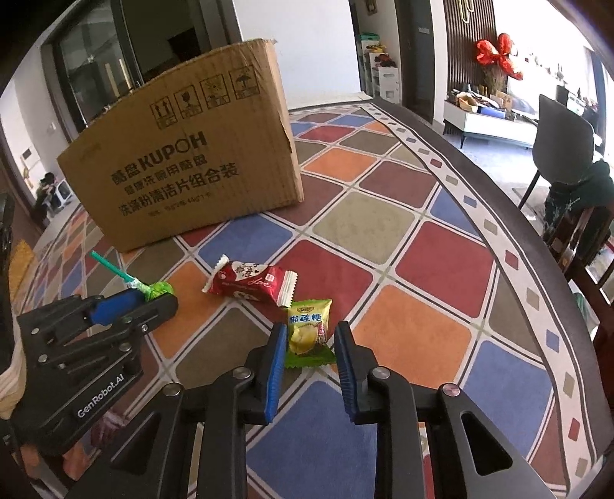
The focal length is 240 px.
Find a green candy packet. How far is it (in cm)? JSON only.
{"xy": [307, 318], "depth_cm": 11.6}
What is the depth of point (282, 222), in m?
0.204
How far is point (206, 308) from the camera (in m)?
0.159
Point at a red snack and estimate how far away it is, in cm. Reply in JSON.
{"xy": [237, 279], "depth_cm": 14.6}
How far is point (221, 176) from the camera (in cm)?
17.5
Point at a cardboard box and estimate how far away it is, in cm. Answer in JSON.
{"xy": [197, 147], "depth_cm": 15.0}
